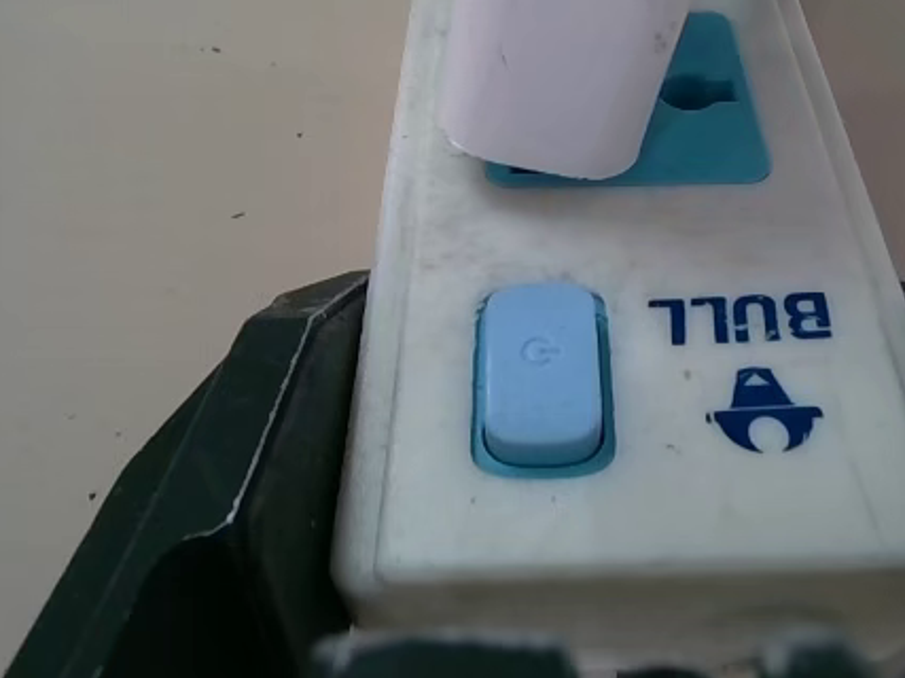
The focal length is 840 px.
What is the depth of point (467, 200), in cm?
9.3
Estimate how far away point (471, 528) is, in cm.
7.0
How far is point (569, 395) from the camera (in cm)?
7.6
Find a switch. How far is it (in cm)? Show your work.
Pixel: (539, 376)
Edge pixels: (541, 282), (541, 469)
Size in pixels = 469 − 282 = 187 px
Actual size ≈ 1.8 cm
Distance = focal length × actual size / size in pixels = 840 × 1.8 / 187 = 8.1 cm
